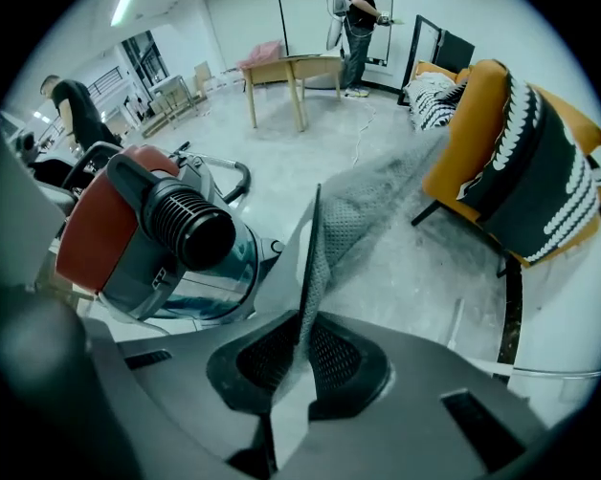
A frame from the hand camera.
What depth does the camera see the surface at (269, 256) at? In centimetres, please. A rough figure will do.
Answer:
38 centimetres
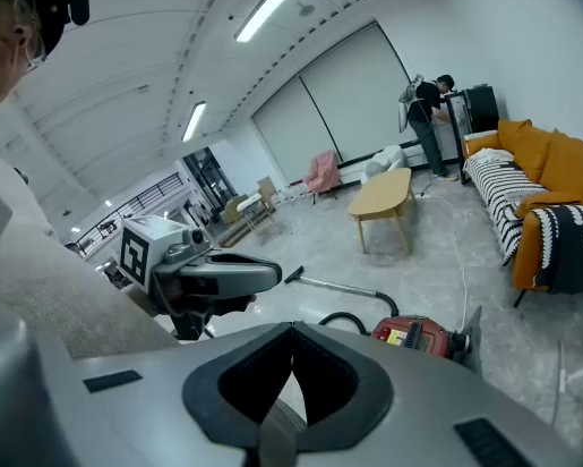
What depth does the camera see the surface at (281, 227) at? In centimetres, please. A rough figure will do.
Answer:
339 centimetres
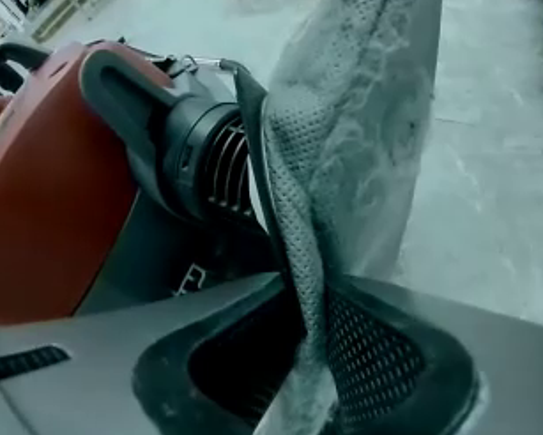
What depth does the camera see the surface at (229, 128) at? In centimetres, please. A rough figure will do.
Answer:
11 centimetres
